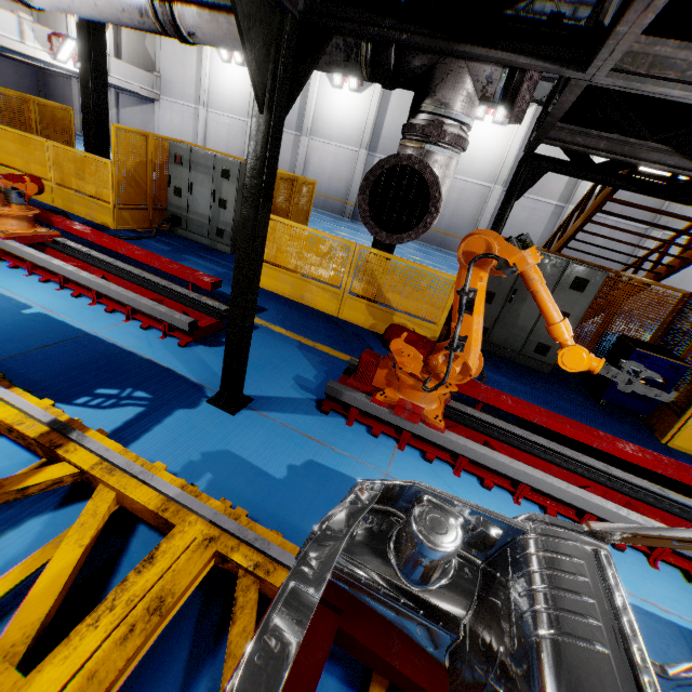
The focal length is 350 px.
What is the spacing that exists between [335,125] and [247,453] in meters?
22.8

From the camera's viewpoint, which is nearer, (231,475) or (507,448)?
(231,475)

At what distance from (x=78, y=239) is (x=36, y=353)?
4.59m

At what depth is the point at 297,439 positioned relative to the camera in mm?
3635

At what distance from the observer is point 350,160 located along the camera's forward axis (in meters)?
21.4

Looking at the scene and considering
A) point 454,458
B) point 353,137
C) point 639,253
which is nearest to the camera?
point 454,458

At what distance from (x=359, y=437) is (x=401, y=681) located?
2211 mm

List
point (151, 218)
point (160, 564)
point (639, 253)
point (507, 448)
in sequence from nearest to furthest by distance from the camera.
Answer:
point (160, 564) → point (507, 448) → point (151, 218) → point (639, 253)

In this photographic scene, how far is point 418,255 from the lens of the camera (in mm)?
17047

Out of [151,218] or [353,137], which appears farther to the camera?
[353,137]

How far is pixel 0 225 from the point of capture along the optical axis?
5383mm

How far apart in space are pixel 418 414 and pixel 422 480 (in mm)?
667

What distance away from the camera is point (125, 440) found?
307cm

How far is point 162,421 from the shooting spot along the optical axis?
3383mm

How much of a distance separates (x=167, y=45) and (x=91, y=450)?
101 ft

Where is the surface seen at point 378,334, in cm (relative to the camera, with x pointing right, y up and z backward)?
(64, 22, -675)

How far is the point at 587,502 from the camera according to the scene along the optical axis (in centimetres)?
339

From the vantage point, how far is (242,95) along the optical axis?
73.4 ft

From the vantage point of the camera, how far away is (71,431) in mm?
2699

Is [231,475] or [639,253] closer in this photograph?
[231,475]

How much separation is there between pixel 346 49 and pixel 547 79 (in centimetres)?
2054

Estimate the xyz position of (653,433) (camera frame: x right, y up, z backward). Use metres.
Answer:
(5.29, -1.50, -5.95)

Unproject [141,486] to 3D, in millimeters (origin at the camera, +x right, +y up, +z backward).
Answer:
(-1478, -1010, -2496)
